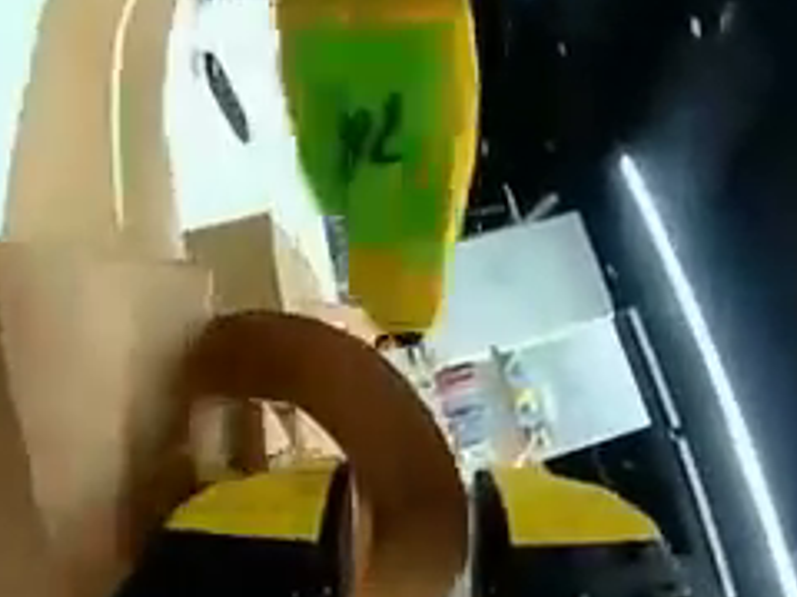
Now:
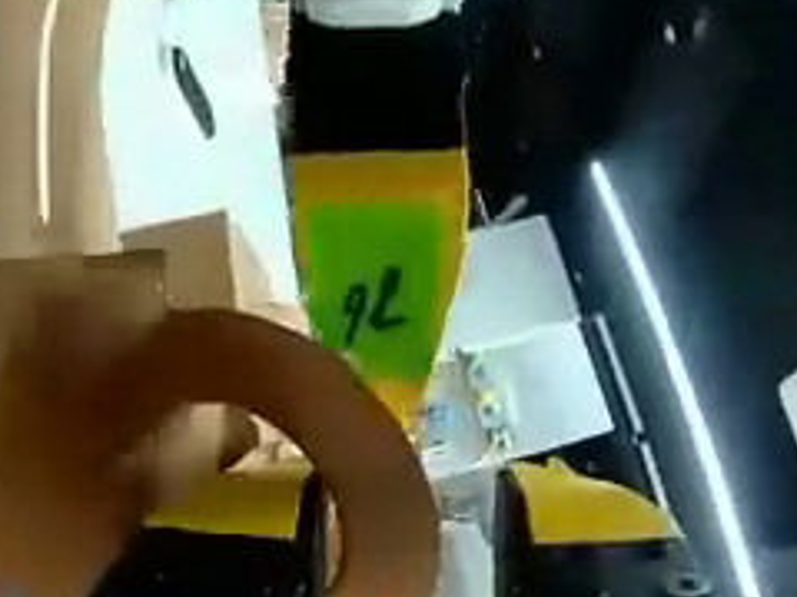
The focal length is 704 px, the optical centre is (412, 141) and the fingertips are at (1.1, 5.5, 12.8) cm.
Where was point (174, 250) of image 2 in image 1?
[222, 251]
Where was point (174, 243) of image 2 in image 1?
[222, 245]
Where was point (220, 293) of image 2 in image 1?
[267, 293]
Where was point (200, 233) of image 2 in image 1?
[246, 235]
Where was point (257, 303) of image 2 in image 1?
[301, 302]
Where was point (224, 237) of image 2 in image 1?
[268, 238]
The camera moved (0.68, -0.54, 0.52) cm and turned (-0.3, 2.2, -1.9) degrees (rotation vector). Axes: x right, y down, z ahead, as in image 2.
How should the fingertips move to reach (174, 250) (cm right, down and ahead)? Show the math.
Match in image 1: (222, 251)
Lens distortion: too large to triangulate
Depth ≈ 30.8 cm
Right of the camera ≈ -11.0 cm
Down from the camera ≈ 5.0 cm
Offset = (right, down, depth) - fingertips = (-11.0, 5.0, 30.8) - (1.1, 5.5, 12.8) = (-12.1, -0.5, 18.0) cm
Between the fingers? no
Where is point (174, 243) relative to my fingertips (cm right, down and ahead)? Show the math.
Match in image 1: (222, 245)
Lens distortion: too large to triangulate
Depth ≈ 31.1 cm
Right of the camera ≈ -11.1 cm
Down from the camera ≈ 4.8 cm
Offset = (right, down, depth) - fingertips = (-11.1, 4.8, 31.1) - (1.1, 5.5, 12.8) = (-12.2, -0.7, 18.3) cm
Between the fingers? no
